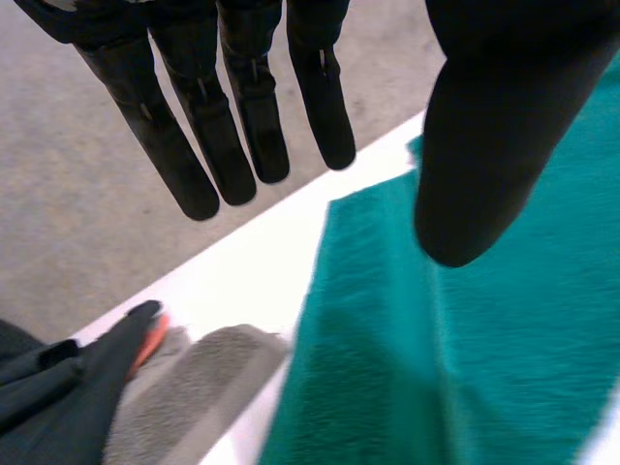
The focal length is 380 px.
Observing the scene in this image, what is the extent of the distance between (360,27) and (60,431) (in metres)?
0.712

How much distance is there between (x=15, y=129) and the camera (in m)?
0.510

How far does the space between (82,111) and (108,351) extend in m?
0.387

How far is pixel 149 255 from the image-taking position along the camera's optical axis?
64.0cm

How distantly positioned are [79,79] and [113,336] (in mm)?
389

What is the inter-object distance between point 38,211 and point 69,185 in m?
0.056

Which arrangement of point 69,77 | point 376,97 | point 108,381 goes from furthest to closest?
point 376,97 → point 69,77 → point 108,381

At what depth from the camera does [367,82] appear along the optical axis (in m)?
0.717

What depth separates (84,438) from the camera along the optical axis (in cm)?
23.3

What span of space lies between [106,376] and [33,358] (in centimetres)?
8.6

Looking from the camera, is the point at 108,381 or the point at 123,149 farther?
the point at 123,149

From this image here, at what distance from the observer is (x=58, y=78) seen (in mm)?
518

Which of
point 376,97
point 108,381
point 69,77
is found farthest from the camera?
point 376,97

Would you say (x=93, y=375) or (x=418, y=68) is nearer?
(x=93, y=375)

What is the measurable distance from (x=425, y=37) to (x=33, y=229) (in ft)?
2.526

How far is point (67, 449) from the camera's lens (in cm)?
22.7

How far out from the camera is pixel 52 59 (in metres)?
0.510

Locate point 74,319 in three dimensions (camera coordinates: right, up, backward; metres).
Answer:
(-0.379, -0.134, -0.604)

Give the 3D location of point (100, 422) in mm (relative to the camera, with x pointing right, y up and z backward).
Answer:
(-136, -121, -244)

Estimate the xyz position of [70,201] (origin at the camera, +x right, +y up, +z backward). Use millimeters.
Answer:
(-358, 50, -562)

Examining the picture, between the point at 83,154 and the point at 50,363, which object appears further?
the point at 83,154

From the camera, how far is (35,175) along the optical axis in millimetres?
534

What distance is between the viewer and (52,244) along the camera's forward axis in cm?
56.4
